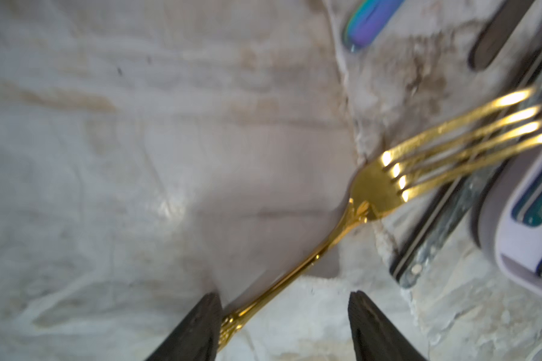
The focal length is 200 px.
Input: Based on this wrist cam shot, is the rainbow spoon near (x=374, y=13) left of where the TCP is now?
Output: no
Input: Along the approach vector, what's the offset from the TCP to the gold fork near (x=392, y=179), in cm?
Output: 2.0
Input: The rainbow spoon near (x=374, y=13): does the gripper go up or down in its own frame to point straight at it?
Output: up
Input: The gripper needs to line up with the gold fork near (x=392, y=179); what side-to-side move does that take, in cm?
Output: 4.7 to the right
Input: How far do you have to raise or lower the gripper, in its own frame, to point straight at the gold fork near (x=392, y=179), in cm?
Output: 5.0 up
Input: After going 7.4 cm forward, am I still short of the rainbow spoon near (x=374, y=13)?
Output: no
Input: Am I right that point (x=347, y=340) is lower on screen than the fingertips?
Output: yes
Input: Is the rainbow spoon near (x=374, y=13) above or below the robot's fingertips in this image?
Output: above
